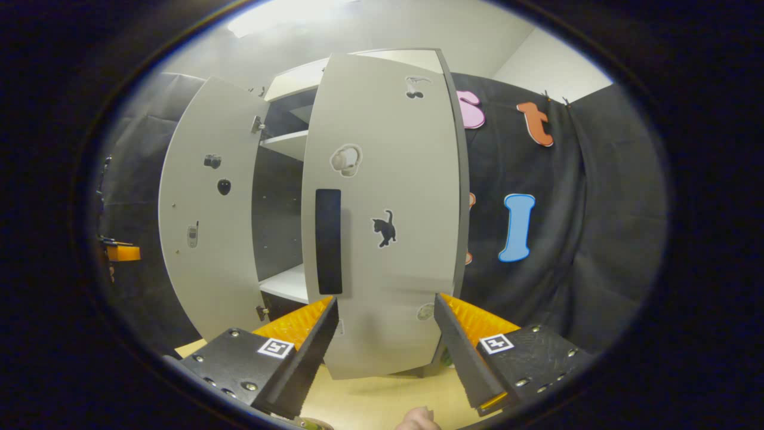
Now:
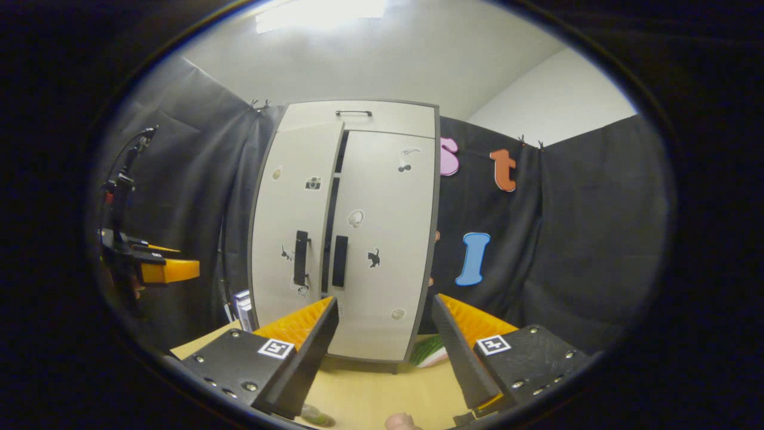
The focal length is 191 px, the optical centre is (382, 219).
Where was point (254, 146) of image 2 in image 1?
hidden
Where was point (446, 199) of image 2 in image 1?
[477, 155]
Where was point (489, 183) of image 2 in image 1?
[523, 137]
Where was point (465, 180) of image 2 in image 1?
[496, 133]
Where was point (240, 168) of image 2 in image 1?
hidden
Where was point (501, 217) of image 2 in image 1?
[543, 175]
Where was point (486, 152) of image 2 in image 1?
[512, 104]
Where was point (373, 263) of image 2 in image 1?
[385, 238]
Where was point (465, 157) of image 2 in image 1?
[490, 109]
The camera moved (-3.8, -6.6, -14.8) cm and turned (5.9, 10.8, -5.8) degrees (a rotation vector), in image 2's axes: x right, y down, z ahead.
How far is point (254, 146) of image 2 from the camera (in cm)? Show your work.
In image 1: hidden, so can't triangulate
Depth by eye ≈ 89.6 cm
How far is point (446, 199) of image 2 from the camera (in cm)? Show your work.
In image 1: (477, 155)
Lens distortion: too large to triangulate
Depth by eye ≈ 88.4 cm
